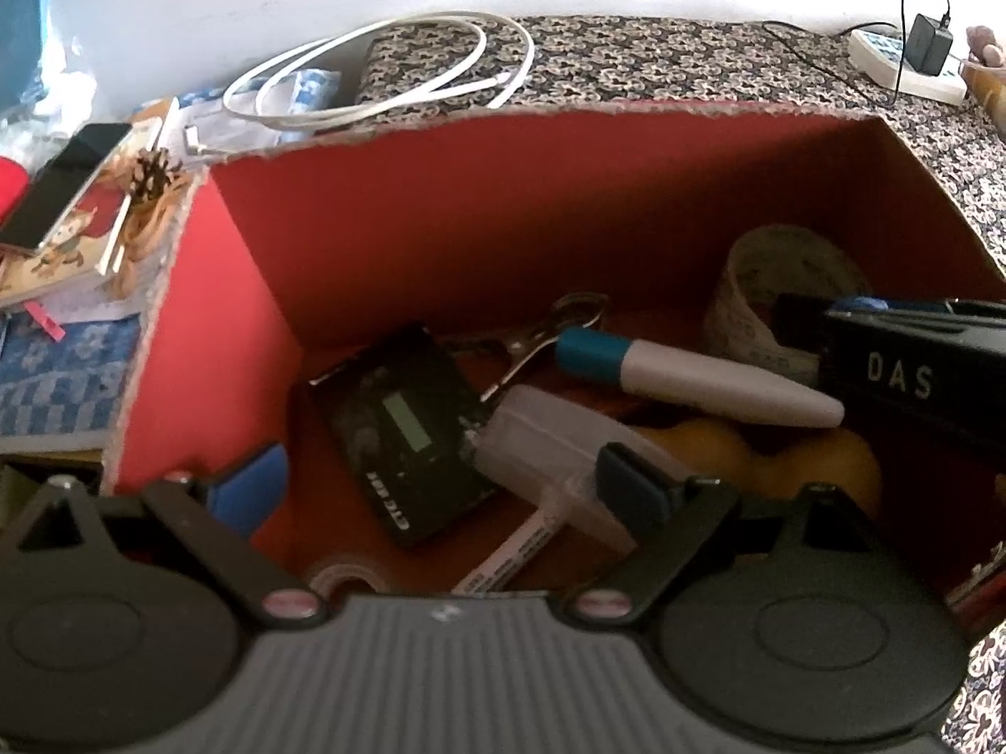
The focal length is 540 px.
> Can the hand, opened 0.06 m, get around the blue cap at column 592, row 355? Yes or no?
yes
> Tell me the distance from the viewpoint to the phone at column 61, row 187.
I'd estimate 37.0 cm.
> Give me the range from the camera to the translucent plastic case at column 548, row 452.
Somewhere near 16.3 cm.
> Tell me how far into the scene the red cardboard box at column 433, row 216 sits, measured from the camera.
The depth is 20.7 cm.
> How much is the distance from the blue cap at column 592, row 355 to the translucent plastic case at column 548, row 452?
Estimated: 6.2 cm.
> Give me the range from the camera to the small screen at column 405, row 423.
Estimated at 22.3 cm.
